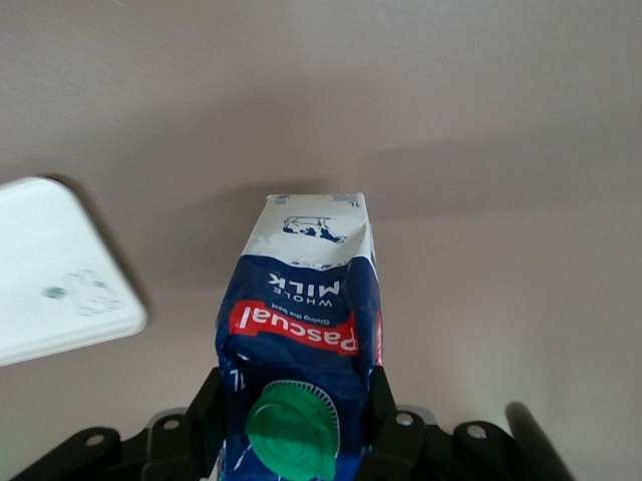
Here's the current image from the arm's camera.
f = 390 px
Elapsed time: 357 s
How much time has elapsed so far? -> 357 seconds have elapsed.
Camera-to-tray located at x=60, y=271 range? -> 18.3 inches
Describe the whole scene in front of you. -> A carton of Pascual whole milk, seen upside down with its green cap towards me, sits between my black gripper fingers. To the left is part of a flat white object with rounded corners and a faint printed drawing. The plain, pale surface behind them has soft shadows across it.
Distance between the tray located at x=60, y=271 and the milk located at x=306, y=301 please -> 16.6 inches
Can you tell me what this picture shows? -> It shows a blue and white carton of Pascual whole milk with a green cap between two black gripper fingers, with part of a white object to the left.
Work out how far the milk located at x=306, y=301 is from the camera's viewpoint. -> 7.0 inches
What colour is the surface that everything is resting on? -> Greyish beige
